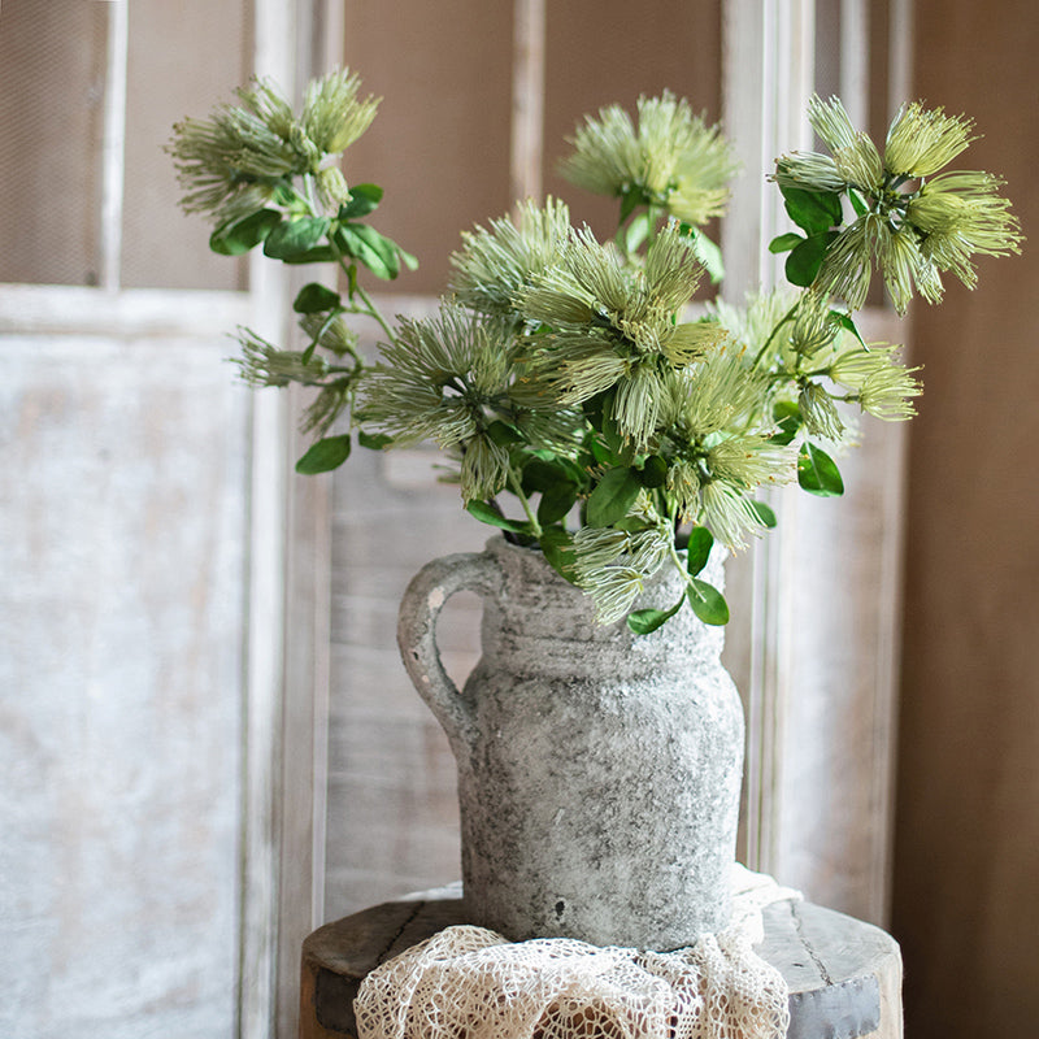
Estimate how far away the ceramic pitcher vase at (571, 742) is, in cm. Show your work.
Edge pixels: (516, 544), (516, 939)
Physical size ≈ 23.5 cm
Size in the image = 939 − 544 = 395 px
Focal length ≈ 2820 px
Distance from the camera = focal length × physical size / size in the image = 2820 × 23.5 / 395 = 167.8 cm
